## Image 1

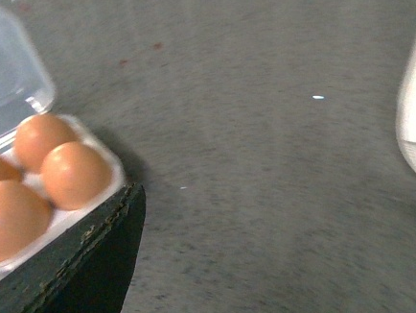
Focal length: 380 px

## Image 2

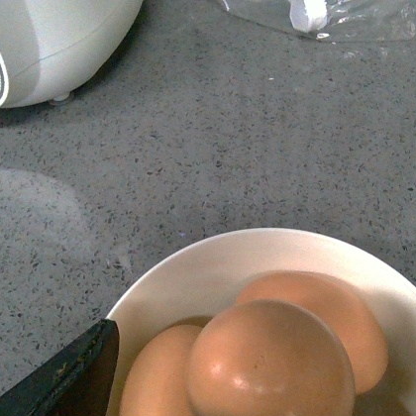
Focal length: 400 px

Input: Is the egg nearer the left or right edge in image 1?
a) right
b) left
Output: b) left
